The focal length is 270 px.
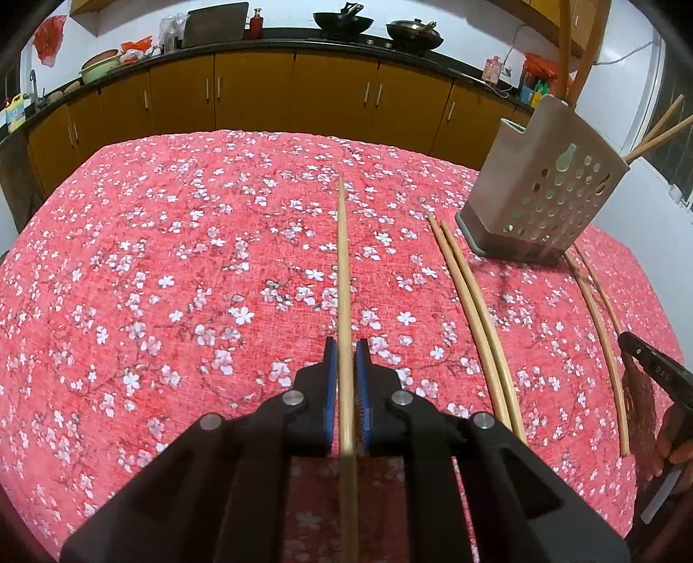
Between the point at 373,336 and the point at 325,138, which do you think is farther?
the point at 325,138

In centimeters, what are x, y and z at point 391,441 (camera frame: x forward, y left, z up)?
(6.3, -1.3, -4.4)

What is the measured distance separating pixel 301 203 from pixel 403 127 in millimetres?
1229

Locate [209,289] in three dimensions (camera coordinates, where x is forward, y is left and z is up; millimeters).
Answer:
(137, 77, -4)

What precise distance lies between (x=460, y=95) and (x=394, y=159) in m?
1.168

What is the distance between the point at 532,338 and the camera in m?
0.154

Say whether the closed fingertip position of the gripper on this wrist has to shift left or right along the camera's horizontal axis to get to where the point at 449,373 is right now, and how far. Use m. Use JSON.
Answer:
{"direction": "right", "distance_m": 0.056}

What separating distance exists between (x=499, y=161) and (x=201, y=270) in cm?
22.1

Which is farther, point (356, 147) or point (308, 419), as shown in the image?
point (356, 147)

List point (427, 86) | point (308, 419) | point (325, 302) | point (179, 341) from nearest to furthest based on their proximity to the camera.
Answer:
point (308, 419) < point (179, 341) < point (325, 302) < point (427, 86)

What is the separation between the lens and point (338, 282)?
0.142m

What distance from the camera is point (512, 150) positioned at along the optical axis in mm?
146

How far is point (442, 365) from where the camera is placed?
0.133 meters

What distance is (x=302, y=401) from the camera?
0.074m

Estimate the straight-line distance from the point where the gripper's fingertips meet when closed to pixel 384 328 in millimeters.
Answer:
27

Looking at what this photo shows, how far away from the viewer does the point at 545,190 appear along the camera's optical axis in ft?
0.486

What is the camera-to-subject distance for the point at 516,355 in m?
0.143

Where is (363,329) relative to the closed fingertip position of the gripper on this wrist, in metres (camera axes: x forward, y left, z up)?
(0.010, -0.010, 0.010)

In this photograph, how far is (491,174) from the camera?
17.5 centimetres

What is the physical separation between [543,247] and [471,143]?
1.340m

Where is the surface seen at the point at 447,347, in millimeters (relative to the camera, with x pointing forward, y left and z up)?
(141, -58, -37)

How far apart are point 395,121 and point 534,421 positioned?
134.2cm

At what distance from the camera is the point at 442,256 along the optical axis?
0.627 feet

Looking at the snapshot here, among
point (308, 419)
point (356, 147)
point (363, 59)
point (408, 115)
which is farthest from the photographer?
point (408, 115)

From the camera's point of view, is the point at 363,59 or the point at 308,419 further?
the point at 363,59

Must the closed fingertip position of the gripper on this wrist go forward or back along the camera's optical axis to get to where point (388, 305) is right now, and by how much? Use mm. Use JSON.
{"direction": "forward", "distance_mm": 22}

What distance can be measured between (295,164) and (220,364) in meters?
0.199
